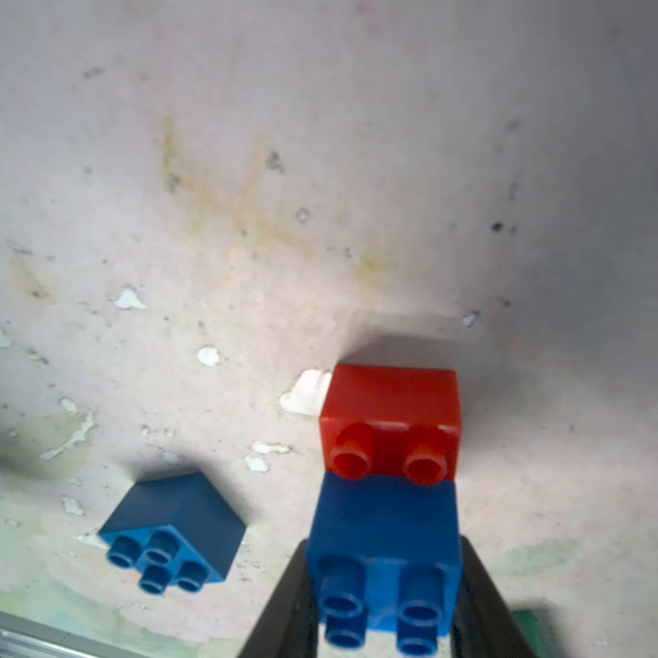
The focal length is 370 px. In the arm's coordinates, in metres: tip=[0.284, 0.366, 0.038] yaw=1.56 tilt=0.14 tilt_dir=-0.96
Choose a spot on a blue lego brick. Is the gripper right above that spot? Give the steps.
Blue lego brick: pixel (174, 531)
Where the gripper would land: (376, 550)
Gap right in the picture ≈ -0.065 m
Gap up in the picture ≈ -0.015 m, ignoring height (the point only appears above the landing spot because of the viewpoint)
Picture right, in the arm's axes = (cos(yaw), sin(yaw)) = (cos(1.56), sin(1.56)) = (0.011, 1.000)
Picture up, in the arm's axes = (-sin(yaw), cos(yaw)) = (-1.000, 0.011)
Move = gap right × picture right + gap up × picture up = -0.065 × (0.011, 1.000) + (-0.015) × (-1.000, 0.011) = (0.014, -0.065) m
Target = tip + move = (0.284, 0.366) + (0.014, -0.065) = (0.298, 0.301) m
Distance to move = √(0.014² + (-0.065)²) = 0.066 m
Lined up (within 0.02 m)? 0.066 ≥ 0.02, so no
